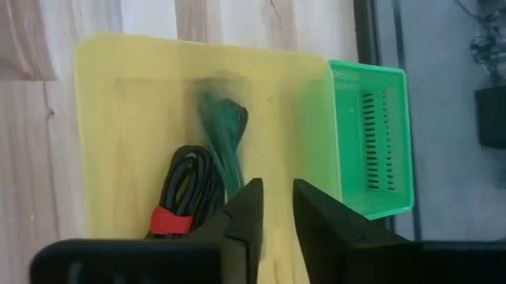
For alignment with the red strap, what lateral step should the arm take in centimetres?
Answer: left: 7.7 centimeters
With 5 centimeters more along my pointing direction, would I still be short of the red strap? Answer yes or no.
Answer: yes
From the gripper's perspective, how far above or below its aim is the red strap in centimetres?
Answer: down: 7.0 centimeters
